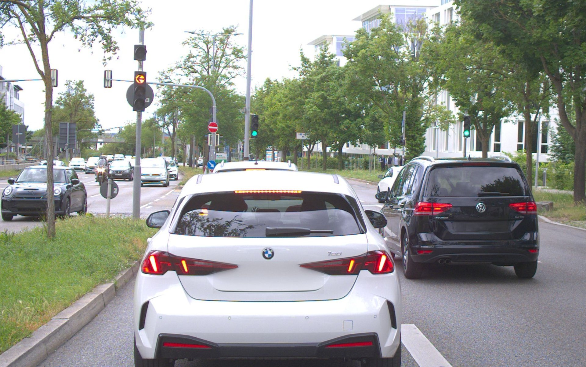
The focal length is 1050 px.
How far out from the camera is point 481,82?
4105cm

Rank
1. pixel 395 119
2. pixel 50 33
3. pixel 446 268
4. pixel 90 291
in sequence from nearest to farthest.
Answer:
1. pixel 90 291
2. pixel 446 268
3. pixel 50 33
4. pixel 395 119

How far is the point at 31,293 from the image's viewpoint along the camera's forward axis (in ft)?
33.9

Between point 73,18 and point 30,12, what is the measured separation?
0.86 m

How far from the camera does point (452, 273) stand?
13.1 metres

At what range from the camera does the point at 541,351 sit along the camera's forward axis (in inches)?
342

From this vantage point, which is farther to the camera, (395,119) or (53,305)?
(395,119)

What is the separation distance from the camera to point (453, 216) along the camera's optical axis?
12776mm

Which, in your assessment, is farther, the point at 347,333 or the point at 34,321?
the point at 34,321

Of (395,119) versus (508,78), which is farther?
(395,119)

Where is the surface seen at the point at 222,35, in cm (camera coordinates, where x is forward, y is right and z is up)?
(7341, -478, 1001)

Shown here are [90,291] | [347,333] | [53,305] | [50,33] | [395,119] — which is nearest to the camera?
[347,333]

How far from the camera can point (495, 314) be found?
35.8 feet

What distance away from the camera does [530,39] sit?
32478mm

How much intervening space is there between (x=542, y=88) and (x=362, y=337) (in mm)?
32773

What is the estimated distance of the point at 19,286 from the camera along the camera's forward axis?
35.8ft

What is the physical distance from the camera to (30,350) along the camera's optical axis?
7.73 m

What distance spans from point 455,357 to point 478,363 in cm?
35

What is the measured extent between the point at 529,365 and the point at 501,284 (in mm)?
5580

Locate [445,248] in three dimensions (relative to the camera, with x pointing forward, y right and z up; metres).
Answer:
(12.73, 1.88, -0.83)

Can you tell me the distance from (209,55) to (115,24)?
6364cm

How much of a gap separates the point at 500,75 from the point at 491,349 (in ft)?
108

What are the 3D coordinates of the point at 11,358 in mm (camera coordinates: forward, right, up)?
(7652, -2043, -1295)
